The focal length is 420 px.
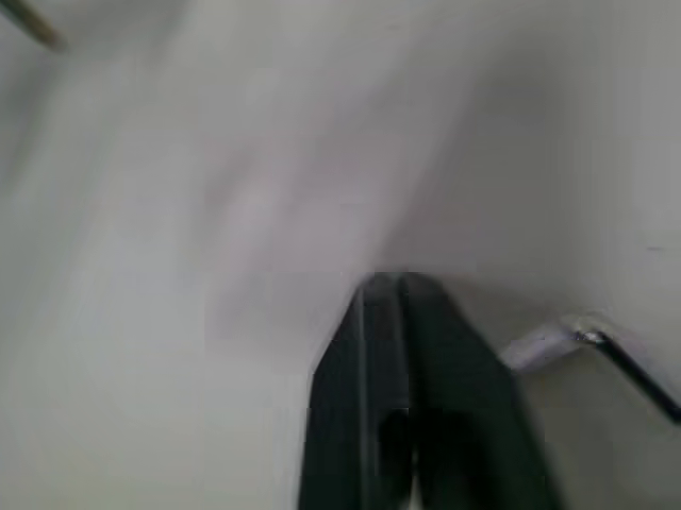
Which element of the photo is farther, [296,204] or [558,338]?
[296,204]

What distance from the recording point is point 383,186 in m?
0.10

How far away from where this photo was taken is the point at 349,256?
10.2 centimetres

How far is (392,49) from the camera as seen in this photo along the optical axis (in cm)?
11.0

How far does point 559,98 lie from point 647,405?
0.06 meters

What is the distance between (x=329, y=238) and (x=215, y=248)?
35 mm

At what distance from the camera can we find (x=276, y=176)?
0.379ft

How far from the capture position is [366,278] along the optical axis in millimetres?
97

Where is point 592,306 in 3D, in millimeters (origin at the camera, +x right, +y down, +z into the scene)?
(46, 9, 75)

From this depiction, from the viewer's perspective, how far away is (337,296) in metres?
0.10

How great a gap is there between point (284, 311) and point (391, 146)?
0.05 m

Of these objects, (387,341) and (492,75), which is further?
(492,75)

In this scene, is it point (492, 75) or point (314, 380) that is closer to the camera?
point (314, 380)

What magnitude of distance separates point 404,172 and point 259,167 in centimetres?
4.2

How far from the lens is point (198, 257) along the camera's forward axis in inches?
4.70

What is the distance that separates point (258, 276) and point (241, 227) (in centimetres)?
1.6

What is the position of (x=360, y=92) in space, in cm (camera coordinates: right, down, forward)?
(0.6, -4.3, 11.1)

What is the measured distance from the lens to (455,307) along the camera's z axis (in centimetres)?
7.2

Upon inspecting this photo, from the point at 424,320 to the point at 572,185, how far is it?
4.4 centimetres

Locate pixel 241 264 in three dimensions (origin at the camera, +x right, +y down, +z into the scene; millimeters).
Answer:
(-26, 3, 113)

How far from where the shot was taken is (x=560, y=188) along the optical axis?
84 mm
